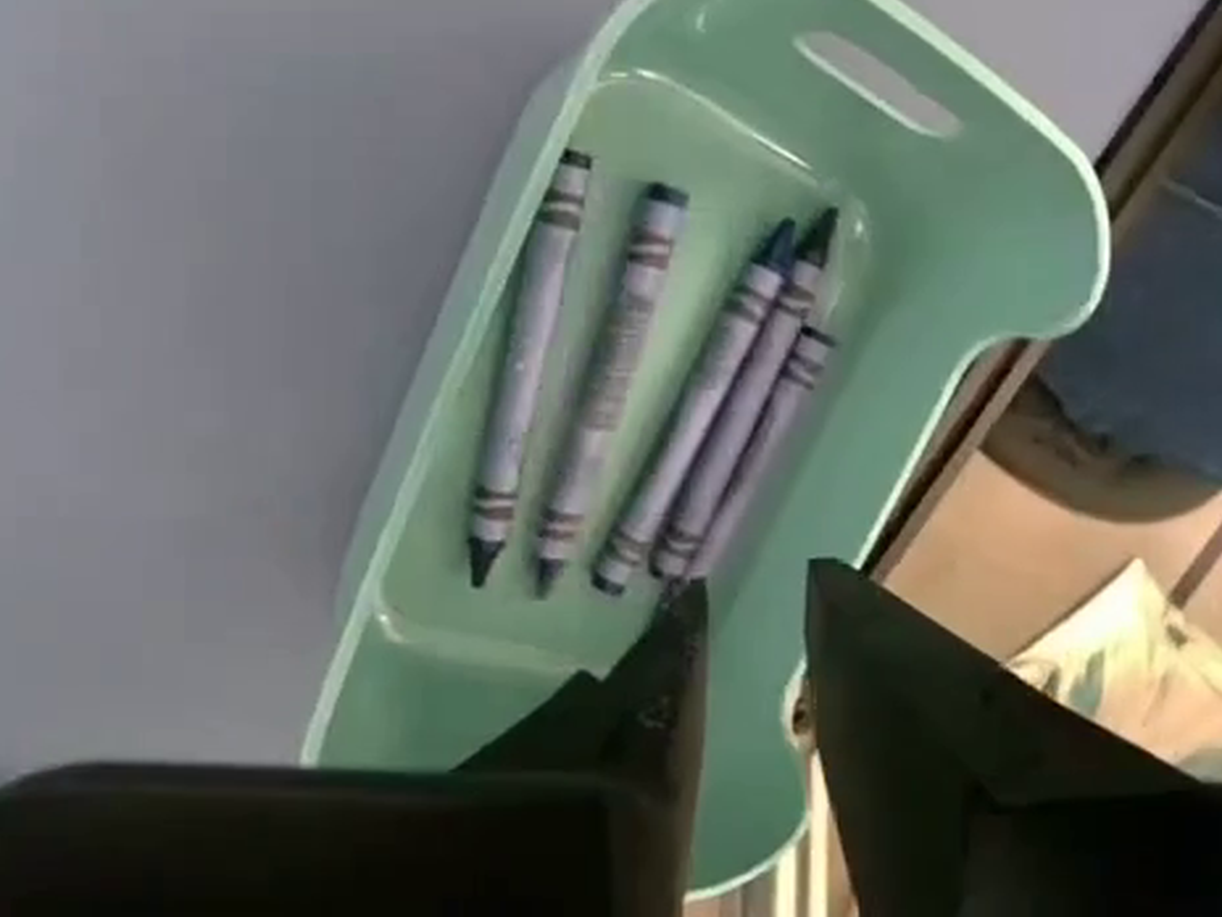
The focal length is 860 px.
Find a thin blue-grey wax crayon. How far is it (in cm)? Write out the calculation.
Position in the image: (551, 241)
Edges: (473, 583), (571, 151)
Size in the image = sqrt((571 - 473)^2 + (583 - 151)^2) = 443 px
Actual size ≈ 9.1 cm
Distance = focal length * actual size / size in the image = 860 * 9.1 / 443 = 17.7 cm
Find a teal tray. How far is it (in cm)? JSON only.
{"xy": [762, 88], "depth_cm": 15.9}
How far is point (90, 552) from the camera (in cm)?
16.0
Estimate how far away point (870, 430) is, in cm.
18.4
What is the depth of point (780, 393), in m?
0.194
